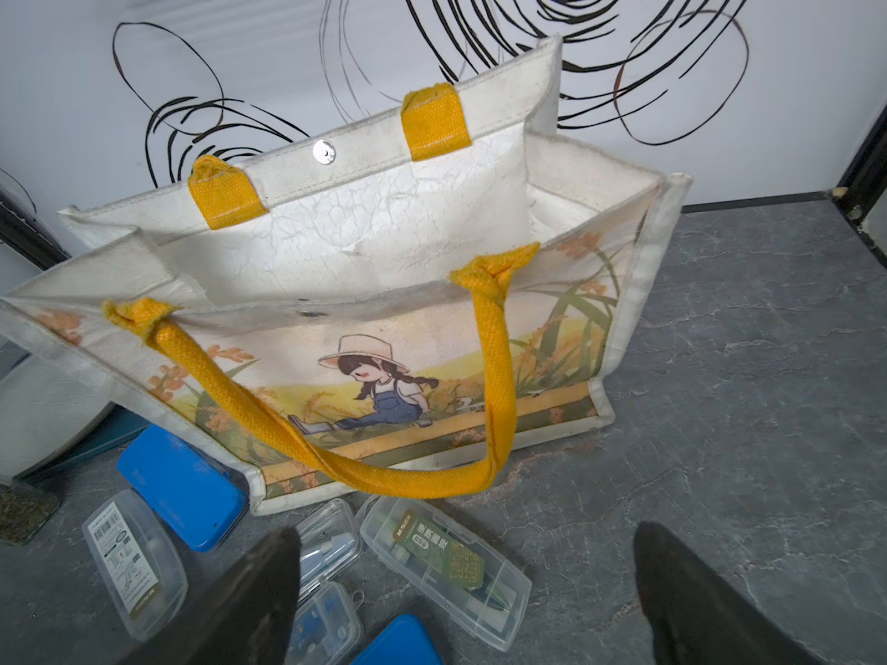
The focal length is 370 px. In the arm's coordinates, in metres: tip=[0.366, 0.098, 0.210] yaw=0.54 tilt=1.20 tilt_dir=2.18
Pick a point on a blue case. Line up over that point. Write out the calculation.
Blue case: pixel (189, 490)
Going straight down, the gripper lands at: (522, 629)
Offset right in the picture ≈ -0.287 m
Offset up in the picture ≈ 0.093 m
Picture right, in the arm's axes = (cos(yaw), sin(yaw)) = (cos(0.54), sin(0.54)) = (0.858, 0.514)
Picture up, in the arm's axes = (-sin(yaw), cos(yaw)) = (-0.514, 0.858)
Move = offset right × picture right + offset up × picture up = -0.287 × (0.858, 0.514) + 0.093 × (-0.514, 0.858) = (-0.294, -0.068) m
Target = tip + move = (0.366, 0.098) + (-0.294, -0.068) = (0.072, 0.030) m
Distance to move = √((-0.294)² + (-0.068)²) = 0.302 m
Lined up to begin with (within 0.02 m)? 0.302 ≥ 0.02, so no
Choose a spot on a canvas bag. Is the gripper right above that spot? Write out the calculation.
Canvas bag: pixel (274, 273)
Going straight down, the gripper lands at: (522, 629)
Offset right in the picture ≈ -0.149 m
Offset up in the picture ≈ 0.177 m
Picture right, in the arm's axes = (cos(yaw), sin(yaw)) = (cos(0.54), sin(0.54)) = (0.858, 0.514)
Picture up, in the arm's axes = (-sin(yaw), cos(yaw)) = (-0.514, 0.858)
Move = offset right × picture right + offset up × picture up = -0.149 × (0.858, 0.514) + 0.177 × (-0.514, 0.858) = (-0.219, 0.075) m
Target = tip + move = (0.366, 0.098) + (-0.219, 0.075) = (0.147, 0.173) m
Distance to move = √((-0.219)² + 0.075²) = 0.231 m
Lined up (within 0.02 m)? 0.231 ≥ 0.02, so no
